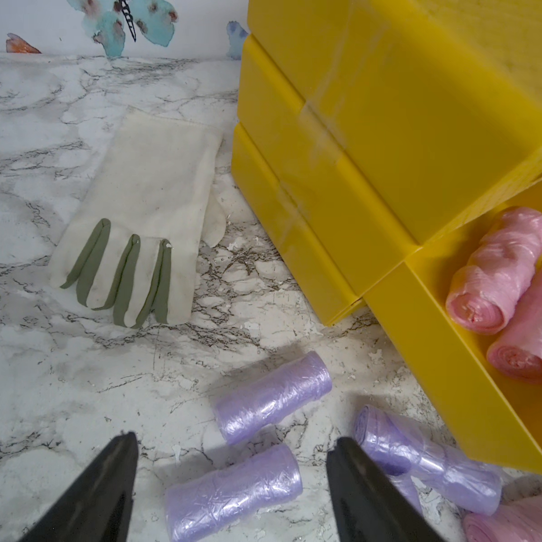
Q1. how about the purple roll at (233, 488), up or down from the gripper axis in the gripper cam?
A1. down

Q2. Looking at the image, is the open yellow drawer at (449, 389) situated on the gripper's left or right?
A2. right

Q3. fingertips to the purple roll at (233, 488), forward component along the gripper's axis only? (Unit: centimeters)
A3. 7.2 cm

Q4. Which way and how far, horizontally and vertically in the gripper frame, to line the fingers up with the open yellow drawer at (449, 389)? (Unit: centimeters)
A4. right by 14.2 cm, down by 6.1 cm

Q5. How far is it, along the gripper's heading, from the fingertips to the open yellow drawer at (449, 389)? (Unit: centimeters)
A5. 8.2 cm

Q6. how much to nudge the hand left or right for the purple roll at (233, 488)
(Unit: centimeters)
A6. right by 0.3 cm

